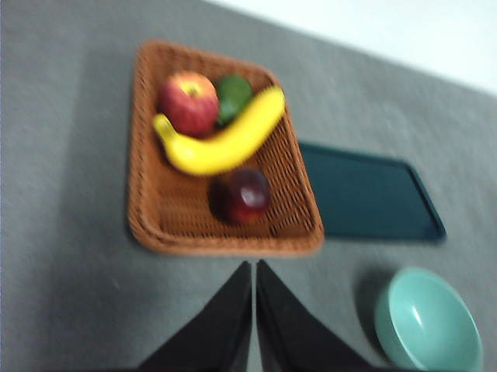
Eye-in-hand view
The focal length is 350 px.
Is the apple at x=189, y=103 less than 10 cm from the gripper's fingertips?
no

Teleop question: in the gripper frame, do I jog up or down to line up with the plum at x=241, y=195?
down

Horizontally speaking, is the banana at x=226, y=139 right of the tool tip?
no

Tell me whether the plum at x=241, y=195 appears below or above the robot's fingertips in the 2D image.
above

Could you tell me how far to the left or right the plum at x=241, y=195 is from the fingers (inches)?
0.5 in to the left

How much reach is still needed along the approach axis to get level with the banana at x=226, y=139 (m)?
0.293 m

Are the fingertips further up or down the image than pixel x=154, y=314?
up

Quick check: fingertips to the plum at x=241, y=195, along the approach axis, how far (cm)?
22.2 cm

